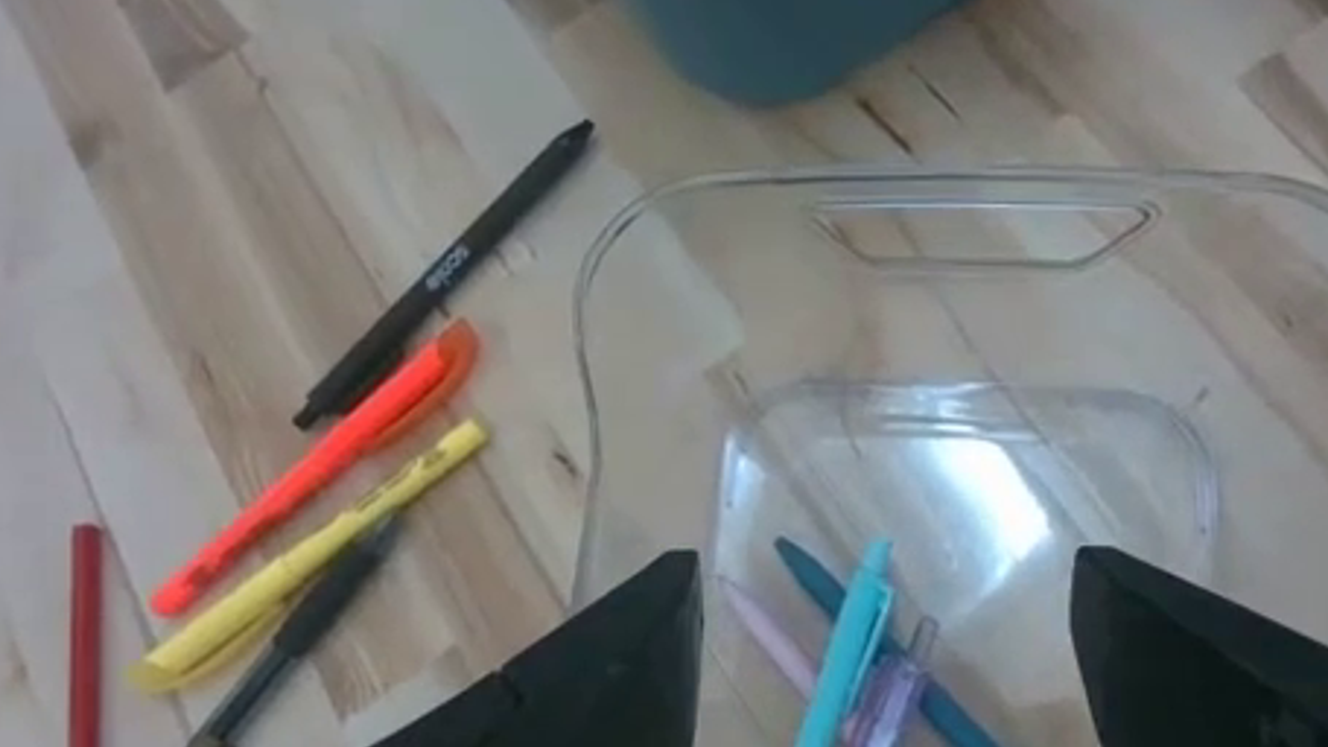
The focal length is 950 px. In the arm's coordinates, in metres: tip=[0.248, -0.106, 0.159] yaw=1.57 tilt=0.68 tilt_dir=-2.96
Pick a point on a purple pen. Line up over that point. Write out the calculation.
Purple pen: at (900, 681)
Spot straight below the gripper: (918, 661)
Error right in the image ≈ -0.004 m
Error up in the image ≈ -0.005 m
Image right, in the arm's axes = (cos(yaw), sin(yaw)) = (cos(1.57), sin(1.57)) = (0.001, 1.000)
Image up, in the arm's axes = (-sin(yaw), cos(yaw)) = (-1.000, 0.001)
Move = error right × image right + error up × image up = -0.004 × (0.001, 1.000) + (-0.005) × (-1.000, 0.001) = (0.005, -0.004) m
Goal = tip + move = (0.248, -0.106) + (0.005, -0.004) = (0.253, -0.110) m
Length of the move = √(0.005² + (-0.004)²) = 0.006 m
Lined up to begin with (within 0.02 m)? 0.006 < 0.02, so yes
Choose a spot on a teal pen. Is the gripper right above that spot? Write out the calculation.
Teal pen: at (856, 637)
Spot straight below the gripper: (918, 661)
Error right in the image ≈ -0.015 m
Error up in the image ≈ 0.006 m
Image right, in the arm's axes = (cos(yaw), sin(yaw)) = (cos(1.57), sin(1.57)) = (0.001, 1.000)
Image up, in the arm's axes = (-sin(yaw), cos(yaw)) = (-1.000, 0.001)
Move = error right × image right + error up × image up = -0.015 × (0.001, 1.000) + 0.006 × (-1.000, 0.001) = (-0.006, -0.015) m
Goal = tip + move = (0.248, -0.106) + (-0.006, -0.015) = (0.242, -0.121) m
Length of the move = √((-0.006)² + (-0.015)²) = 0.016 m
Lined up (within 0.02 m)? 0.016 < 0.02, so yes
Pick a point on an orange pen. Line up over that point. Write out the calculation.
Orange pen: at (433, 372)
Spot straight below the gripper: (918, 661)
Error right in the image ≈ -0.157 m
Error up in the image ≈ 0.096 m
Image right, in the arm's axes = (cos(yaw), sin(yaw)) = (cos(1.57), sin(1.57)) = (0.001, 1.000)
Image up, in the arm's axes = (-sin(yaw), cos(yaw)) = (-1.000, 0.001)
Move = error right × image right + error up × image up = -0.157 × (0.001, 1.000) + 0.096 × (-1.000, 0.001) = (-0.096, -0.157) m
Goal = tip + move = (0.248, -0.106) + (-0.096, -0.157) = (0.152, -0.263) m
Length of the move = √((-0.096)² + (-0.157)²) = 0.184 m
Lined up to begin with (within 0.02 m)? 0.184 ≥ 0.02, so no
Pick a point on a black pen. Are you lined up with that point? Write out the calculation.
Black pen: at (375, 354)
Spot straight below the gripper: (918, 661)
Error right in the image ≈ -0.181 m
Error up in the image ≈ 0.104 m
Image right, in the arm's axes = (cos(yaw), sin(yaw)) = (cos(1.57), sin(1.57)) = (0.001, 1.000)
Image up, in the arm's axes = (-sin(yaw), cos(yaw)) = (-1.000, 0.001)
Move = error right × image right + error up × image up = -0.181 × (0.001, 1.000) + 0.104 × (-1.000, 0.001) = (-0.104, -0.181) m
Goal = tip + move = (0.248, -0.106) + (-0.104, -0.181) = (0.144, -0.287) m
Length of the move = √((-0.104)² + (-0.181)²) = 0.209 m
Lined up (within 0.02 m)? 0.209 ≥ 0.02, so no
